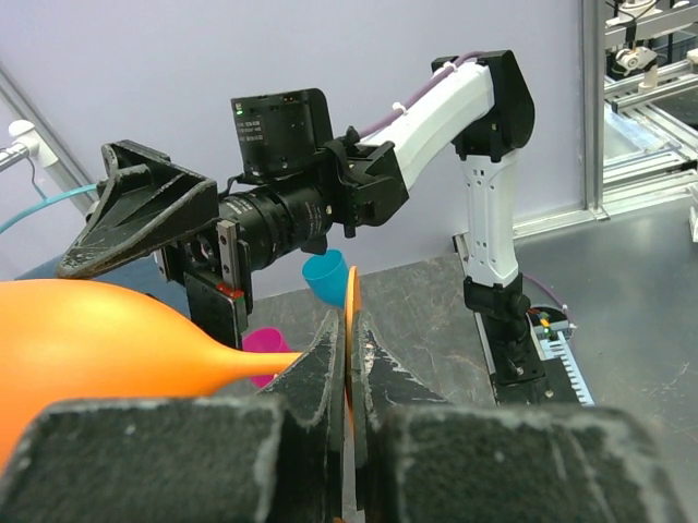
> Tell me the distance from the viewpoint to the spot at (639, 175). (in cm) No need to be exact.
~94cm
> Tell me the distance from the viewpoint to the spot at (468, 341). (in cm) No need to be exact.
~75cm
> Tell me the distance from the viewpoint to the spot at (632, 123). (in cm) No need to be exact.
~111cm
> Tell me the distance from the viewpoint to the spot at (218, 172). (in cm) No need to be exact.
~90cm
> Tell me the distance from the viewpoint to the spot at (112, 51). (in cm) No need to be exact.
~75cm
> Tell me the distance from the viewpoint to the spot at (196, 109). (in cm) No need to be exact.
~81cm
